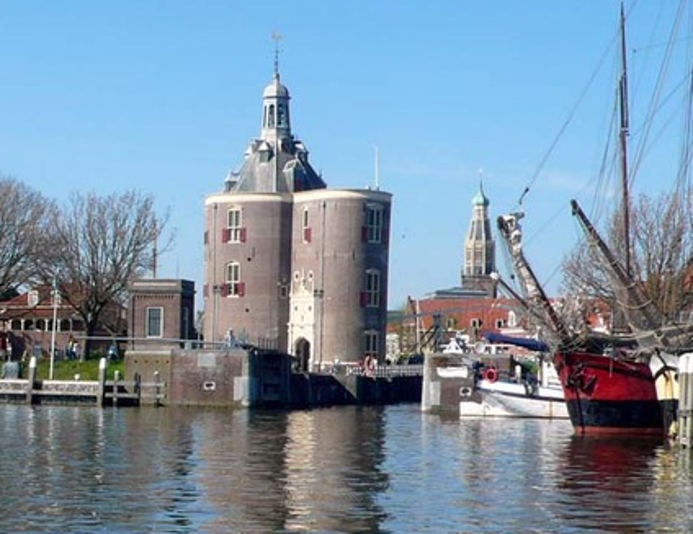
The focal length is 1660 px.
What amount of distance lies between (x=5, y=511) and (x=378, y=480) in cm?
1113

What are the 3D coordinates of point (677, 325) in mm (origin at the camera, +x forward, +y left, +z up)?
(58320, -11719, -2088)

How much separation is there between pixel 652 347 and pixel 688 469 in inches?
661

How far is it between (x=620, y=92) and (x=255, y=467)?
41.8m

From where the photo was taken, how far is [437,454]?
4910 cm

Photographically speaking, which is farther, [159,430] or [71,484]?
[159,430]

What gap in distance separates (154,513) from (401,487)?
8.28 metres

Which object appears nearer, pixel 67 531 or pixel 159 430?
pixel 67 531

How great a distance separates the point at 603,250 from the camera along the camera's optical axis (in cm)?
5795

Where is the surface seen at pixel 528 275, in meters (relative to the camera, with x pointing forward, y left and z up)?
(64.83, -7.15, -0.32)

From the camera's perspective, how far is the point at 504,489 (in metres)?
35.7

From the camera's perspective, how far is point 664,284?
256 feet

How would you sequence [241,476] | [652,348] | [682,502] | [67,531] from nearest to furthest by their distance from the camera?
1. [67,531]
2. [682,502]
3. [241,476]
4. [652,348]

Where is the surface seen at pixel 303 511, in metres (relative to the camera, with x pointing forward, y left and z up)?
(29.97, 0.77, -4.41)

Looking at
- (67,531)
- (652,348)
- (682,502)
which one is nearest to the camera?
(67,531)

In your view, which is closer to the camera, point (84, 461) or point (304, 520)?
point (304, 520)

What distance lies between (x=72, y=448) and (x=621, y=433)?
21.4m

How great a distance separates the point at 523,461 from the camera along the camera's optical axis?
150 ft

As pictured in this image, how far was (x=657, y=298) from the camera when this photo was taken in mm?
73513

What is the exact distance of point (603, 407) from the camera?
6057 cm

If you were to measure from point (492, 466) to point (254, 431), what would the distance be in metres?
20.4

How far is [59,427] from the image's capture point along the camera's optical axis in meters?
62.4

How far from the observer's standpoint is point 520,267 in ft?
212
